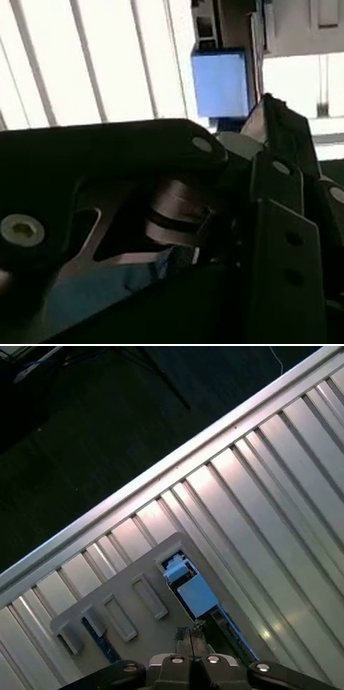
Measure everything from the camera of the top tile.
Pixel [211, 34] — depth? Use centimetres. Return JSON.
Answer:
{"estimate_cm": 19.7}
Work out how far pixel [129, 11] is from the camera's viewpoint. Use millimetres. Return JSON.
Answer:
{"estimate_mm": 352}
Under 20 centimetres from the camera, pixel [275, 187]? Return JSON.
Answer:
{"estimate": true}
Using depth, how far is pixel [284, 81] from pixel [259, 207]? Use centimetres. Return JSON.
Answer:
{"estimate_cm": 28.2}
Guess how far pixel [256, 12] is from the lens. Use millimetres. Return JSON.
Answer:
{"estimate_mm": 199}
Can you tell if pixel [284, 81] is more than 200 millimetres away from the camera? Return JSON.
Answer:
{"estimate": true}
